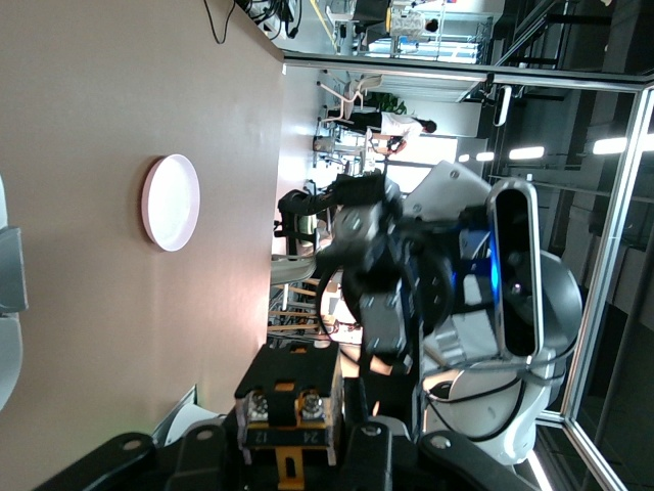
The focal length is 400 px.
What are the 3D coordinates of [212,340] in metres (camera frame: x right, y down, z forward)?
(-0.318, 0.243, 1.065)

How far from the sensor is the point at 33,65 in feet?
1.489

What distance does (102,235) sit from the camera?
60.0 centimetres

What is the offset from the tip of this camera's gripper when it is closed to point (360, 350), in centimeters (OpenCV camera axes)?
(3.0, 0.2, 9.0)

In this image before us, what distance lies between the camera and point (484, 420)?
0.545m

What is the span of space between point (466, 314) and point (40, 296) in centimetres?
51.5

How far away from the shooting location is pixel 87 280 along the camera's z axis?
578mm

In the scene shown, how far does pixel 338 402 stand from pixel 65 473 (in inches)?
2.94

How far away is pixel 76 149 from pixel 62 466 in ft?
1.500

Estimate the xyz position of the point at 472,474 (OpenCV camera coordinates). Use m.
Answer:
(0.034, 0.054, 0.094)

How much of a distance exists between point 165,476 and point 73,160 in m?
0.548

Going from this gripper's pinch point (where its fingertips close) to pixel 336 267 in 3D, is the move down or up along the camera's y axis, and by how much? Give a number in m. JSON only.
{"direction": "up", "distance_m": 0.051}

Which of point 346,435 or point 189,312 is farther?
point 189,312

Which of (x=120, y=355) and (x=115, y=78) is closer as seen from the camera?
(x=115, y=78)

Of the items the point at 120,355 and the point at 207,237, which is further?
the point at 207,237

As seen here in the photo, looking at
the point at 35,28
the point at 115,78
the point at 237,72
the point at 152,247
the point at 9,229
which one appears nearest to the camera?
the point at 9,229

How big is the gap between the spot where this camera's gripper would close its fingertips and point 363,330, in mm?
92

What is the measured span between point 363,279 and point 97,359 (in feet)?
1.821

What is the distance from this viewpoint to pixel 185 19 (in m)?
0.751

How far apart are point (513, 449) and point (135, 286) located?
65.7 cm

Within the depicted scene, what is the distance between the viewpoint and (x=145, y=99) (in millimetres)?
661

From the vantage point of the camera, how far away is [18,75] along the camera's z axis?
0.438 m

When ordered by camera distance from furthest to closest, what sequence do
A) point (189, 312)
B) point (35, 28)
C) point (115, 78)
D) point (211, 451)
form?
point (189, 312) > point (115, 78) > point (35, 28) > point (211, 451)

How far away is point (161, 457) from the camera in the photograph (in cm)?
10.9

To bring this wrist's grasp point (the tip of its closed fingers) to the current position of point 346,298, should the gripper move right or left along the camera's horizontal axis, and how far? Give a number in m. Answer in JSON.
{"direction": "right", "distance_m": 0.021}

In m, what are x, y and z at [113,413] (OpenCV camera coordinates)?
(-0.374, 0.283, 0.678)

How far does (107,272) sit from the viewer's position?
621 millimetres
